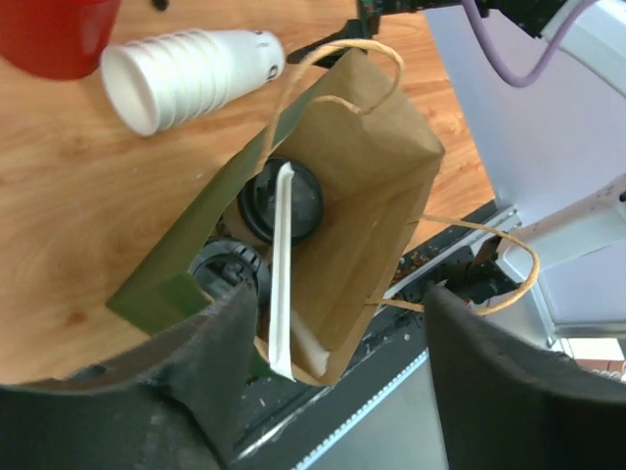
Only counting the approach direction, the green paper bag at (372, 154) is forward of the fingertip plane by 22.0 centimeters.
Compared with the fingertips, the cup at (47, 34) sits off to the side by 25.4 centimeters left.
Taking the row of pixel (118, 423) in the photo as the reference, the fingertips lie above it.
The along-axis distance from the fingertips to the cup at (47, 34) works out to 28.0 centimeters.
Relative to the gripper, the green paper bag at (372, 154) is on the right.
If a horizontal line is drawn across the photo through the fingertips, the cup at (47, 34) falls above it.
